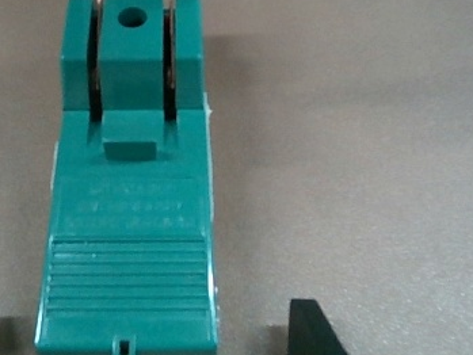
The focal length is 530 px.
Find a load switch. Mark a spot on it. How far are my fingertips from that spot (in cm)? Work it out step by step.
Where the fingertips would meet: at (133, 330), depth ≈ 16.4 cm
Load switch: at (126, 207), depth ≈ 13.9 cm
Ahead = object depth - fingertip depth = 13.9 - 16.4 = -2.5 cm
Right of the fingertips ≈ 0.0 cm
Down from the fingertips ≈ -4.2 cm
Distance = √(ahead² + right² + down²) = √((-2.5)² + 0.0² + (-4.2)²) = 4.9 cm
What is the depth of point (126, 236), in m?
0.135
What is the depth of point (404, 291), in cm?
15.5
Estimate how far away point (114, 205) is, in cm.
13.9
